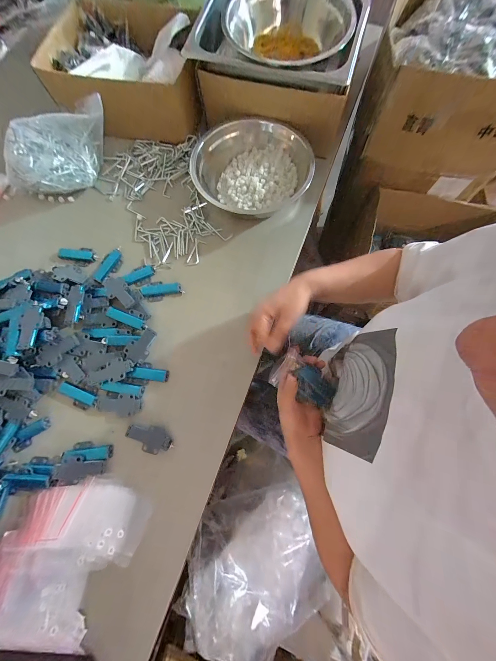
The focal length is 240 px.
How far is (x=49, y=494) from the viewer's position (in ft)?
1.314

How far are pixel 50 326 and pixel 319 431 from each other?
20.30 inches

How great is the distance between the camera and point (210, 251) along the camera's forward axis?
51.8 cm

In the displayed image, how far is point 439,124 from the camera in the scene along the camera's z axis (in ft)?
1.565

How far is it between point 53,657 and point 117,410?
0.344 meters

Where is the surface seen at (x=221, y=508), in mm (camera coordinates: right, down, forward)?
(-73, 518, 693)

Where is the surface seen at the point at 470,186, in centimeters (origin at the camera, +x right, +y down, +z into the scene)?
(54.7, -35.3, 55.9)

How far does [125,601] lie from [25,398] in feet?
1.202

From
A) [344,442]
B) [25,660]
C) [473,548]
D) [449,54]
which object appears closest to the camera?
[473,548]

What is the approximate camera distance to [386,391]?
270 millimetres

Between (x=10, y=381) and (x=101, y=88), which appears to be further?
(x=101, y=88)

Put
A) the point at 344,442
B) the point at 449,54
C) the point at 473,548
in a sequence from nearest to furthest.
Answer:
the point at 473,548 → the point at 344,442 → the point at 449,54

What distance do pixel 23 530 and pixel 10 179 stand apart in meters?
0.715

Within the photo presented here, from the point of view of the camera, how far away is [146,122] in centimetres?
56.5

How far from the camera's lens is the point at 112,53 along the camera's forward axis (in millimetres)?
572

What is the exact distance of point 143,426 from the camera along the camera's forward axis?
433 mm

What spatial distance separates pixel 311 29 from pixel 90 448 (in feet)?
3.304

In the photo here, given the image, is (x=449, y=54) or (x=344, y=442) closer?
(x=344, y=442)

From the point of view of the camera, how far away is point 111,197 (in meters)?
0.565

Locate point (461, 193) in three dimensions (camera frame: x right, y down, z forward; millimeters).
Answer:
(539, -344, 575)

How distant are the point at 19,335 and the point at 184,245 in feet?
1.115

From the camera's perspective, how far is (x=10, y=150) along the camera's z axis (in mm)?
509

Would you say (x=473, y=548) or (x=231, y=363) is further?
(x=231, y=363)
